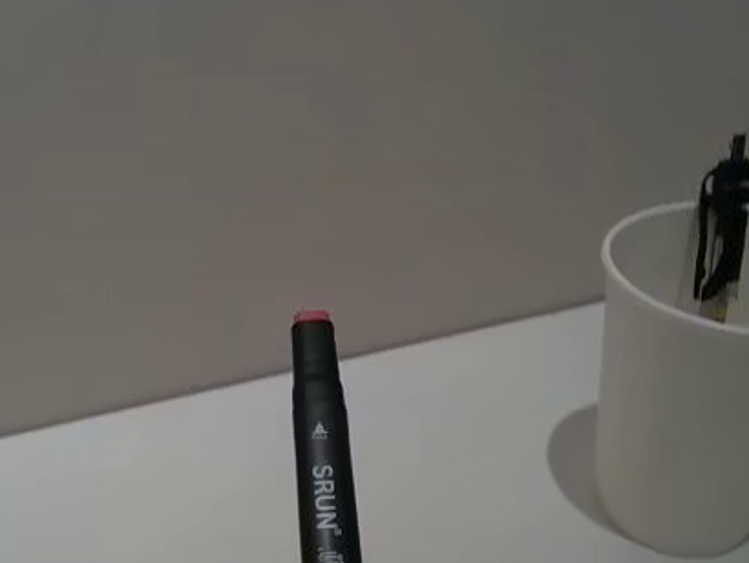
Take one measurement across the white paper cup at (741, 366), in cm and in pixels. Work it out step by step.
Actual size ≈ 12.3 cm
Edges: (736, 545), (747, 205)
Size in the image = sqrt((747 - 736)^2 + (545 - 205)^2) = 340 px
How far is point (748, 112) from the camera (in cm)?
37.2
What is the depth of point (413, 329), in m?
0.40
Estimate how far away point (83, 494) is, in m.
0.32
